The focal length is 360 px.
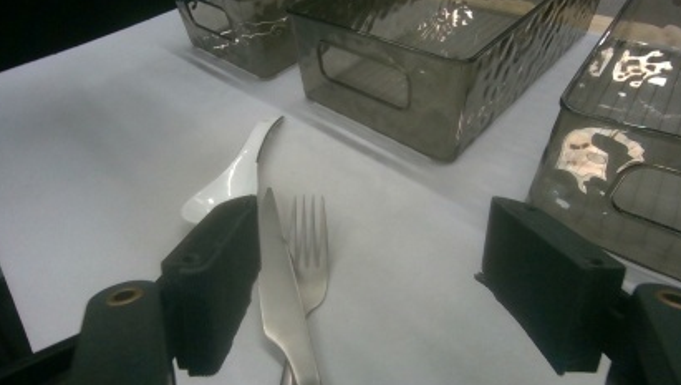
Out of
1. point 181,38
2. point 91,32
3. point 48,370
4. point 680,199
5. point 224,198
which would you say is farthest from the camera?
point 91,32

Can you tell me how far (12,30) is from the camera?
49.5cm

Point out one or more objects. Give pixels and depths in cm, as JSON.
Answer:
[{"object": "spoon", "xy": [229, 183], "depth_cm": 24.7}, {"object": "knife", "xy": [279, 276], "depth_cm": 19.5}]

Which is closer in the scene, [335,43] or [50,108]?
[335,43]

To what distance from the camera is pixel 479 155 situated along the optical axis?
0.254 meters

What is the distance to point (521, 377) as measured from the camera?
15.6 centimetres

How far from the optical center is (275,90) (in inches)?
13.34

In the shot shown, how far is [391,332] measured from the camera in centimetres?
17.5

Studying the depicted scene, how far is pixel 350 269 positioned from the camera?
20.1 centimetres

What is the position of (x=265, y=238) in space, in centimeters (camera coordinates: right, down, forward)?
(-4.4, 2.7, 21.4)

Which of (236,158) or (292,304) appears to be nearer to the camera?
(292,304)

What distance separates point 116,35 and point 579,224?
0.543 meters

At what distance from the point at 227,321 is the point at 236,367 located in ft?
0.365

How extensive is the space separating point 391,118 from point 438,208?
2.95 inches

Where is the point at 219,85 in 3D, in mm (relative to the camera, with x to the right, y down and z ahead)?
(-119, -105, 354)

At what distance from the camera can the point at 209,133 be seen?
302 millimetres

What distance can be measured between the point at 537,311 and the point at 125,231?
0.243 metres

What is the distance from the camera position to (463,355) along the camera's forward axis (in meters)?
0.164
